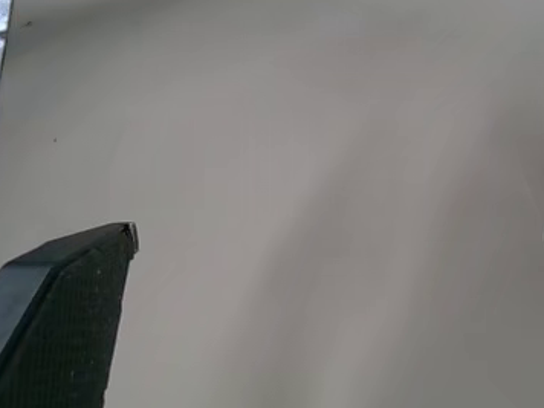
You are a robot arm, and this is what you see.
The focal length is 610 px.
Which lies at the greater depth: pixel column 343, row 381 or pixel column 324, row 239? Use a full sentence. Answer: Of pixel column 343, row 381 and pixel column 324, row 239, the camera is farther from pixel column 324, row 239.
how far pixel column 100, row 361 from pixel column 477, row 216
I need it in cm. No need to be exact. Use a full sentence. Answer: Measured in 3D, the distance from pixel column 100, row 361 to pixel column 477, row 216 is 14 cm.
hey which is further back, pixel column 300, row 184 or pixel column 100, row 361
Use a full sentence. Answer: Of pixel column 300, row 184 and pixel column 100, row 361, the one with the larger depth is pixel column 300, row 184.
Give the depth of pixel column 477, row 216 relative to the camera. I need it in cm. No need to be exact. Use a full sentence. Answer: The depth of pixel column 477, row 216 is 19 cm.
From this vantage point, how far off is pixel column 482, row 167 (cm)? No need to be exact. Use a full sentence. Answer: From the viewpoint of this photo, pixel column 482, row 167 is 21 cm away.
Checking: how far is pixel column 77, row 356 from my camera right now (cm)? No need to be exact. Use a full sentence. Answer: Pixel column 77, row 356 is at a depth of 8 cm.
